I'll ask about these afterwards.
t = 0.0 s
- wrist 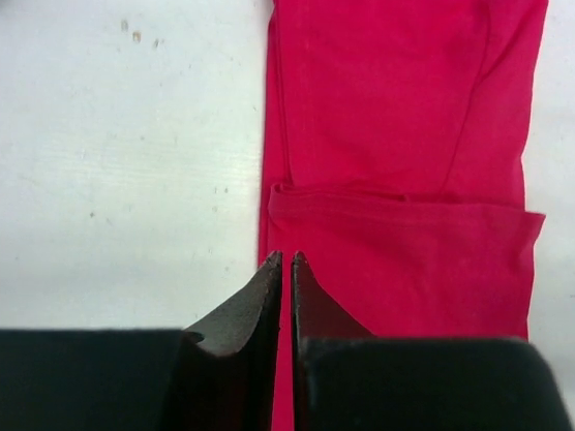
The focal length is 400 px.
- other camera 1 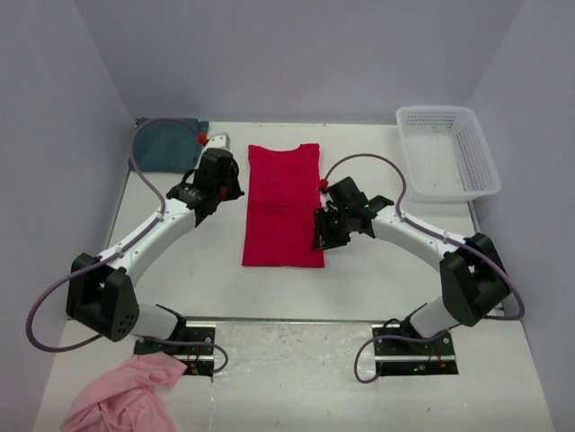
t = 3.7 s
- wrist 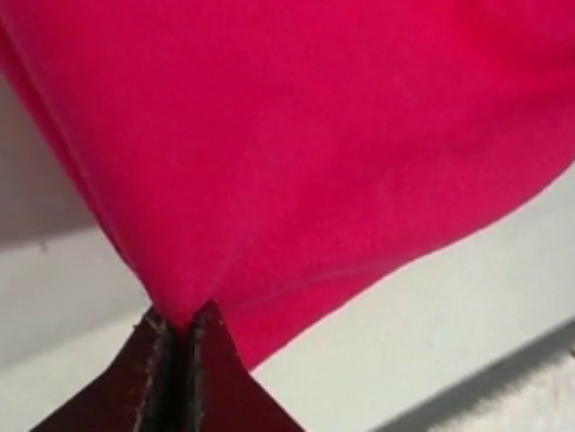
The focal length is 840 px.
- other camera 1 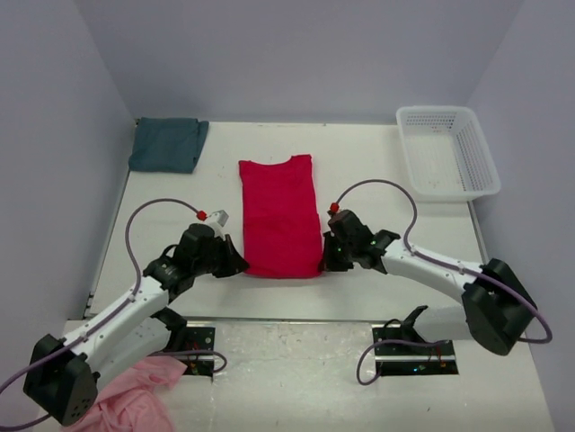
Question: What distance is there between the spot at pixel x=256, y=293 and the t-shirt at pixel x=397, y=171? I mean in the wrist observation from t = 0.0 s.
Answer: Just about 23.0 centimeters.

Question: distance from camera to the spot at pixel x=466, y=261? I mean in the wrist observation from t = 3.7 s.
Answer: About 32.5 centimeters from the camera.

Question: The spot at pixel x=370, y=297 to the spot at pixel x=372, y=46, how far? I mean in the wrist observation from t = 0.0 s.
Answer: The distance is about 19.6 centimeters.

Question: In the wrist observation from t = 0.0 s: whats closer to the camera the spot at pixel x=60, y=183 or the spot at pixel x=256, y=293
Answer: The spot at pixel x=256, y=293 sits closer.

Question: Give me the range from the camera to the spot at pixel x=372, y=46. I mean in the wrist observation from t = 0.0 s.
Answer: The depth is 31.6 centimeters.

